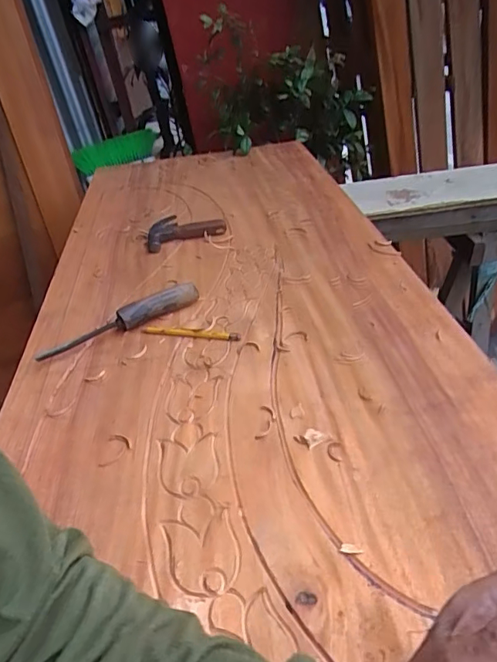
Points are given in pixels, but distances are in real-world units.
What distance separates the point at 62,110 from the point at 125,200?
2.422ft

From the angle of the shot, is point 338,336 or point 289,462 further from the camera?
point 338,336

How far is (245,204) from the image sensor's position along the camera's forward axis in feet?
3.386

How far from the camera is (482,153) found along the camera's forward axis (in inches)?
73.84

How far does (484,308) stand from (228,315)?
710 mm

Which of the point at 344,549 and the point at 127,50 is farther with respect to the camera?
the point at 127,50

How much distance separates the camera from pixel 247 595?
388mm

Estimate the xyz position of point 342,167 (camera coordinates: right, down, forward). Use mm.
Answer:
(315, -548, 1633)

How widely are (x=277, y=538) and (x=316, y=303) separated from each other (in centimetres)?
37.8

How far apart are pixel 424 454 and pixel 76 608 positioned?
1.114ft

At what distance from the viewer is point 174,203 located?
1097 mm

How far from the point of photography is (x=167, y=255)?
34.44 inches

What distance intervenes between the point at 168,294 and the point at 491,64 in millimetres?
1359

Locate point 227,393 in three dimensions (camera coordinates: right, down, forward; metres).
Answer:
(-0.025, 0.074, 0.580)

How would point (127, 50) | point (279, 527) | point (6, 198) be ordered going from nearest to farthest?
1. point (279, 527)
2. point (6, 198)
3. point (127, 50)

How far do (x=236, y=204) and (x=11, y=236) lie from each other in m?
0.836

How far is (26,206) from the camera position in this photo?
1.466m

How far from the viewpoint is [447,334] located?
62.3cm

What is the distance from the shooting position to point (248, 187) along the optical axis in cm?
110.8

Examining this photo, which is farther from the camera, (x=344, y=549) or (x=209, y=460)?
(x=209, y=460)

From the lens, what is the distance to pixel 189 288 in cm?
73.5

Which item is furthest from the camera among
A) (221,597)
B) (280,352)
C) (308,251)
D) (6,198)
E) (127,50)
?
(127,50)

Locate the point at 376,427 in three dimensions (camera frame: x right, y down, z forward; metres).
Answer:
(0.137, 0.102, 0.518)
